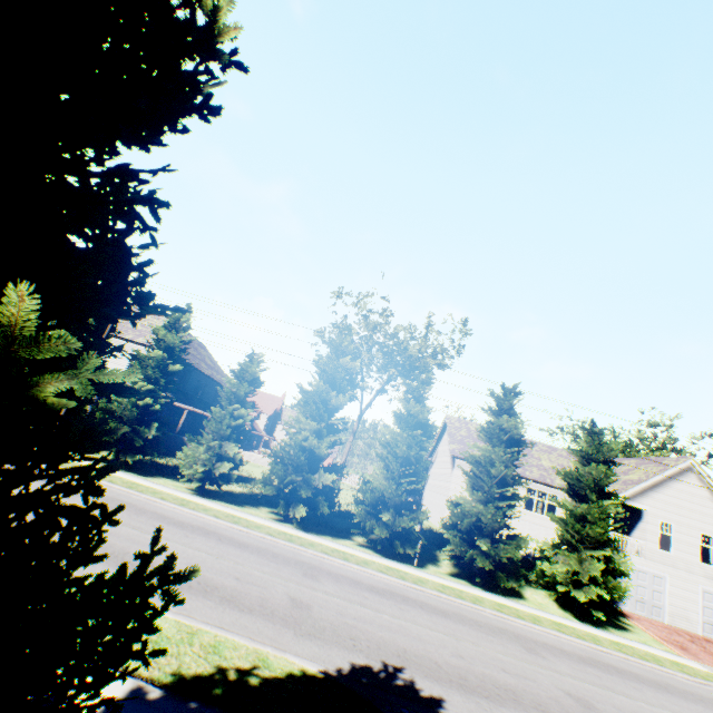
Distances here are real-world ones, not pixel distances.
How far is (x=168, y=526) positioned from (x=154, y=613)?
463 inches

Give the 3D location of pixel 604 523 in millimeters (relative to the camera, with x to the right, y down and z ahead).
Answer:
(13961, 9380, 20078)

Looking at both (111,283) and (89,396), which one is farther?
(111,283)

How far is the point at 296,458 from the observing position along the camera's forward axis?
20703mm

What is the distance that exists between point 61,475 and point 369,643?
950 cm

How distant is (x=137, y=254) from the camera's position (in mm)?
3486

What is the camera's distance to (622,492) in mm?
25281

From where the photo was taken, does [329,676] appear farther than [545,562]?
No

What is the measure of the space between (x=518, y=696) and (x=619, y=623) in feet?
56.4

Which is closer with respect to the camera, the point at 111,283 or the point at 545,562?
the point at 111,283

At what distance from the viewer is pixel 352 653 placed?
834 cm

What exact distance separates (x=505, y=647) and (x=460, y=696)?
504cm

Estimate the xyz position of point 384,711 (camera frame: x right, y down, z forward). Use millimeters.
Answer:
(518, 6470, 6500)

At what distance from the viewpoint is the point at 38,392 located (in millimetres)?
1725

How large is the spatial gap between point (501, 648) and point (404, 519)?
8.08m

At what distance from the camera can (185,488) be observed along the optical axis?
21062mm

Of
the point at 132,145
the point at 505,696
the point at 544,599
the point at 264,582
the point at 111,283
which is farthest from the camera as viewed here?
the point at 544,599

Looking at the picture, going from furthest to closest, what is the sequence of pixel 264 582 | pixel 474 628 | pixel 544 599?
pixel 544 599 → pixel 474 628 → pixel 264 582

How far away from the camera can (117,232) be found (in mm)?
2389

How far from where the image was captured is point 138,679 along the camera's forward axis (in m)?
5.46

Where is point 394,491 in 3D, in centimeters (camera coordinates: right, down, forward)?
(217, 765, 2016)

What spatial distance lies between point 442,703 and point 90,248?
33.3 feet

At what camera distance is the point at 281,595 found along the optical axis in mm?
10352
